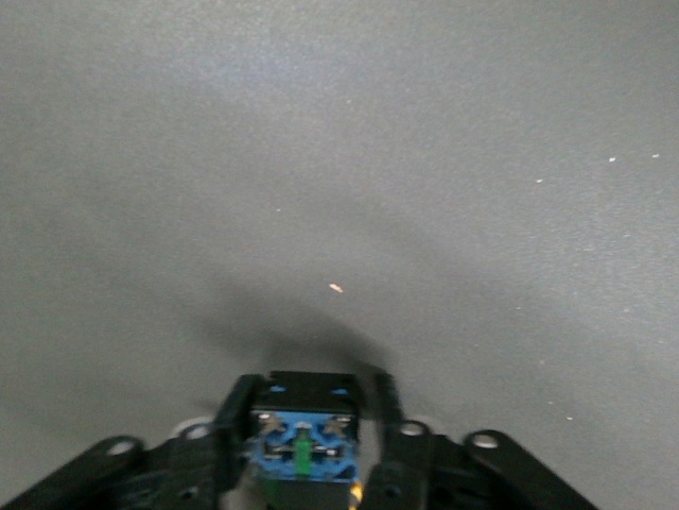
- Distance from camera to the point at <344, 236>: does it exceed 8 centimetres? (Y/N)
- Y
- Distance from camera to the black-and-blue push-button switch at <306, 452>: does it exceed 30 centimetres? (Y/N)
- N
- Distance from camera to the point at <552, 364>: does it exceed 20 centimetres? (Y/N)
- N
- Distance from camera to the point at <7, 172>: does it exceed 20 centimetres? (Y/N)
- N
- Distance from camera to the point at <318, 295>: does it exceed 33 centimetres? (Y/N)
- N
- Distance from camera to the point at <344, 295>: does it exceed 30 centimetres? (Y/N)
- N
